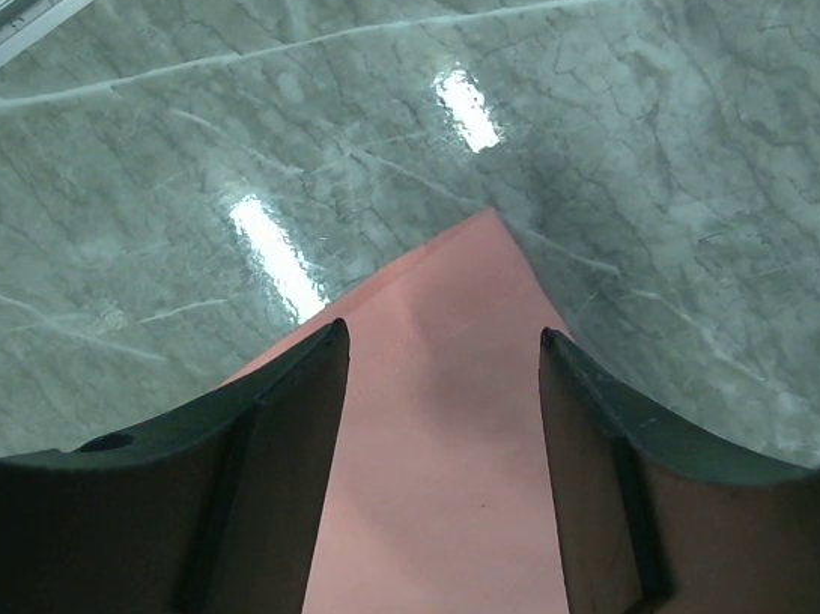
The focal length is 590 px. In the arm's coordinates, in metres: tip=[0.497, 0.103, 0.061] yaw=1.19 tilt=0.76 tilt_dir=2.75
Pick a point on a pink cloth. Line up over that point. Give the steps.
Pink cloth: at (435, 538)
Where the gripper would land: (447, 308)
Gap right in the picture ≈ -0.004 m
Gap up in the picture ≈ -0.081 m
Picture right, in the arm's axes = (cos(yaw), sin(yaw)) = (cos(1.19), sin(1.19)) = (0.372, 0.928)
Picture up, in the arm's axes = (-sin(yaw), cos(yaw)) = (-0.928, 0.372)
Move = gap right * picture right + gap up * picture up = -0.004 * (0.372, 0.928) + (-0.081) * (-0.928, 0.372) = (0.074, -0.034) m
Target = tip + move = (0.497, 0.103) + (0.074, -0.034) = (0.571, 0.069) m
Distance to move = sqrt(0.074^2 + (-0.034)^2) = 0.081 m
Lined up to begin with (within 0.02 m)? 0.081 >= 0.02, so no
